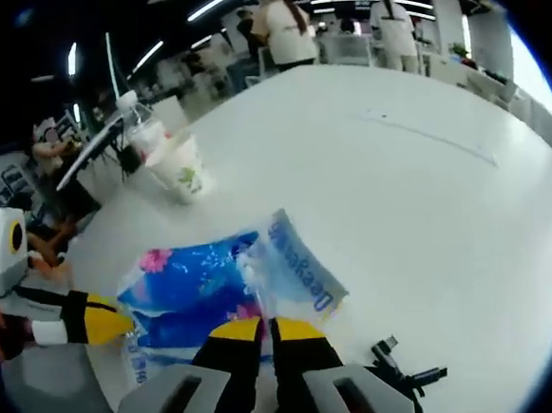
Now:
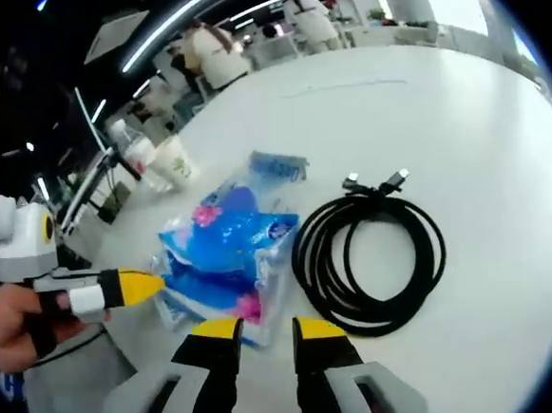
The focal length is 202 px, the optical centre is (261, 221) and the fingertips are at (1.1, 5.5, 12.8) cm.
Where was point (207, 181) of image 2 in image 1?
[211, 215]
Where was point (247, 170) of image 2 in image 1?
[266, 236]
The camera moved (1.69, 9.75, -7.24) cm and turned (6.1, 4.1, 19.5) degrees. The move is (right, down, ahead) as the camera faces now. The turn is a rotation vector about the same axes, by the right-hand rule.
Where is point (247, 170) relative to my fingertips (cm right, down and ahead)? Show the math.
Match in image 1: (266, 236)
Lens distortion: small
Corrected for the turn = (266, 236) rotated by (-6.1, -4.1, -19.5) degrees = (260, 257)
Disparity in y = 257 − 170 = 87 px
Pixels from centre = 257 − 221 = 36 px
Depth = (focal length × move down − pixels from centre × move ahead) ÷ disparity = (202 × 9.75 − 36 × (-7.24)) ÷ 87 = (1969.5 − (-260.64)) ÷ 87 = 2230.14 ÷ 87 = 25.6 cm
Right of the camera ≈ -1.8 cm
Down from the camera ≈ -6.7 cm
From the fingertips = (right, down, depth) − fingertips = (-1.8, -6.7, 25.6) − (1.1, 5.5, 12.8) = (-2.9, -12.2, 12.8) cm
Between the fingers? no
